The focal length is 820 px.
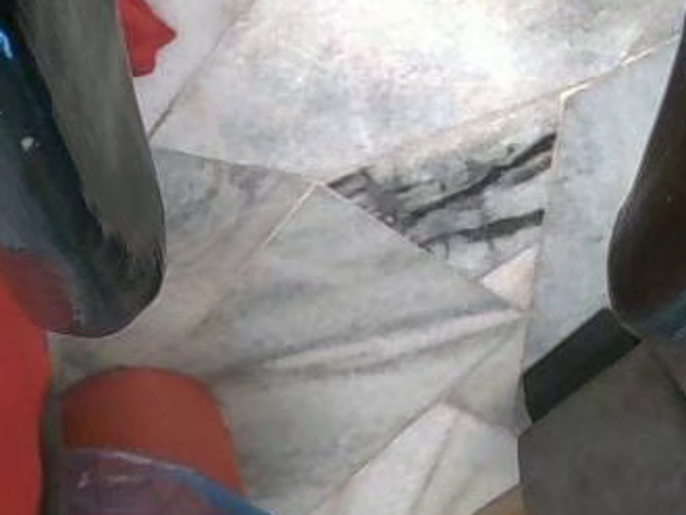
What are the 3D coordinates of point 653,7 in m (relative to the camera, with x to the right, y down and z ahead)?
(0.253, -0.203, 0.687)

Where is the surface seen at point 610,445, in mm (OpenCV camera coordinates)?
(248, 176, 757)

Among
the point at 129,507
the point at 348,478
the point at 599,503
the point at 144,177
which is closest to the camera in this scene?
the point at 144,177

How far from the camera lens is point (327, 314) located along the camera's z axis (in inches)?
32.57

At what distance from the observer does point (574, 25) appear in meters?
0.687

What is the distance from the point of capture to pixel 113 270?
79mm

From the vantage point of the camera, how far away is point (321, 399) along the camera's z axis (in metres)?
0.896

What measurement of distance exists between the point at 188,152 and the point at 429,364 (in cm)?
36.0

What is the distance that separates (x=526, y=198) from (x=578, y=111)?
93mm

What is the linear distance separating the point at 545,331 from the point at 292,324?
0.909 ft

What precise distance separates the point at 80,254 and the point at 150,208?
1.9cm

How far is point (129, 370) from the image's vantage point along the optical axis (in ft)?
2.687

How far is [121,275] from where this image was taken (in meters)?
0.081

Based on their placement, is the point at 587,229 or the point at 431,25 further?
the point at 587,229

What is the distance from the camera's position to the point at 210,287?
78.5 cm

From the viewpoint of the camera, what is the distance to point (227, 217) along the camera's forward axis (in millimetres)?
742

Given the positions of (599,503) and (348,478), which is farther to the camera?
(348,478)

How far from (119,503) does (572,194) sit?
494 mm

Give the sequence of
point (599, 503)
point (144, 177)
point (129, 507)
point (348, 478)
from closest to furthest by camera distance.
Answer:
point (144, 177) → point (129, 507) → point (599, 503) → point (348, 478)

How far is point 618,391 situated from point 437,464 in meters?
0.287

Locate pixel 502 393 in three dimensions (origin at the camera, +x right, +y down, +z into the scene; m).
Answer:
(0.182, 0.157, 0.937)

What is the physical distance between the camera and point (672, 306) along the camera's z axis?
3.48 inches

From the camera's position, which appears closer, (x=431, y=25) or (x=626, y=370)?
(x=431, y=25)
